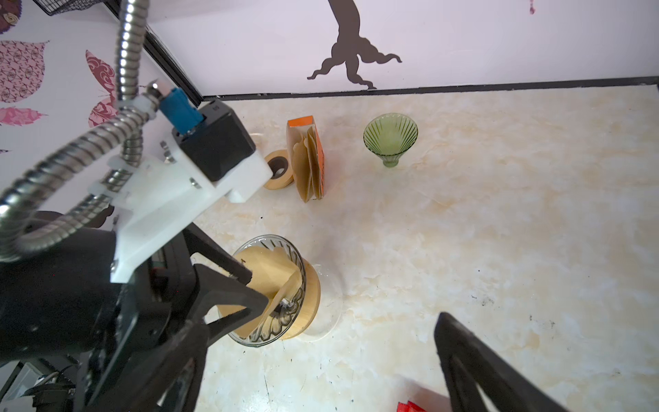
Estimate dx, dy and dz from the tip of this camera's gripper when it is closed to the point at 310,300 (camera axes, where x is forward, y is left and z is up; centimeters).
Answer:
(19.5, 1.1, -7.2)

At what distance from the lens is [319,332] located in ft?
1.255

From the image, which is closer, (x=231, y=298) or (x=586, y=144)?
(x=231, y=298)

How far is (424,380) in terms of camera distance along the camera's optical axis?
318mm

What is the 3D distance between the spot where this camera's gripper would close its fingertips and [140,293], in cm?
8.3

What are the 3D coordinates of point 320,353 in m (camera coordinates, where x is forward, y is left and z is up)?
(0.369, 0.000, -0.236)

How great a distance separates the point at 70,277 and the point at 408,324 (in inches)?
15.00

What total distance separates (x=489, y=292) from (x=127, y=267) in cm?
42.6

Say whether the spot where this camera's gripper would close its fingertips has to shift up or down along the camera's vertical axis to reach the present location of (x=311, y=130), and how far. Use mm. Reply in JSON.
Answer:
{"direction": "up", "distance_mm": 169}

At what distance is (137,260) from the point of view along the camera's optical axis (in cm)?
11.7

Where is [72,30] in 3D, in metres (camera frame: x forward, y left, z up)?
(0.554, 0.596, 0.371)

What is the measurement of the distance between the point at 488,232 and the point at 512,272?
0.202 feet

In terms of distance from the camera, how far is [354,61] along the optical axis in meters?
0.588

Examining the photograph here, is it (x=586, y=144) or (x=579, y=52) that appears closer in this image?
(x=586, y=144)

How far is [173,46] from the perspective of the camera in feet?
2.343

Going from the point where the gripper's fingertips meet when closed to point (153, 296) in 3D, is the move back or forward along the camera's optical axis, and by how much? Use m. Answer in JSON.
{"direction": "forward", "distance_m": 0.018}

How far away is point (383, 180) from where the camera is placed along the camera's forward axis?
47.4 centimetres

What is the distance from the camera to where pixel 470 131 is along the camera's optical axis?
1.534ft

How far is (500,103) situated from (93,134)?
621mm

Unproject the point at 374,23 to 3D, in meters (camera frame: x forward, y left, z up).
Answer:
(0.508, -0.121, 0.355)

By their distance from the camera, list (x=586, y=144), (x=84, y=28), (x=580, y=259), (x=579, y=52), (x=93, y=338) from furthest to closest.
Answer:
(x=84, y=28), (x=579, y=52), (x=586, y=144), (x=580, y=259), (x=93, y=338)

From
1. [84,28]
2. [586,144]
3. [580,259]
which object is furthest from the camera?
[84,28]

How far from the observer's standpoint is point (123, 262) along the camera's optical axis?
11.4cm

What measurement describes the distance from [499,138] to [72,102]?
0.972 m

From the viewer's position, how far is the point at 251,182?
0.434 ft

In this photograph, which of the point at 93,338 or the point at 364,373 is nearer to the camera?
the point at 93,338
